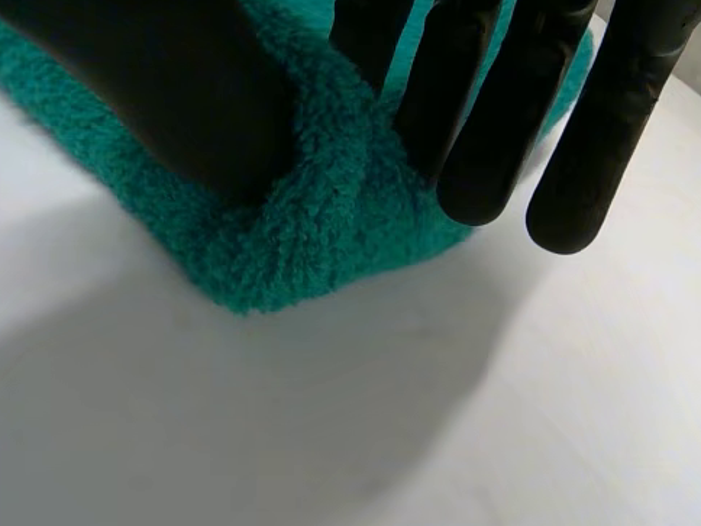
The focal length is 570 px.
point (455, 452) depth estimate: 4.9 inches
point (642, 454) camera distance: 5.9 inches
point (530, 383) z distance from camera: 5.9 inches
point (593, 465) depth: 5.5 inches
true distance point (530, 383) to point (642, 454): 1.4 inches
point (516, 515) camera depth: 4.8 inches
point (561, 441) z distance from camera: 5.5 inches
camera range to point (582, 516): 5.0 inches
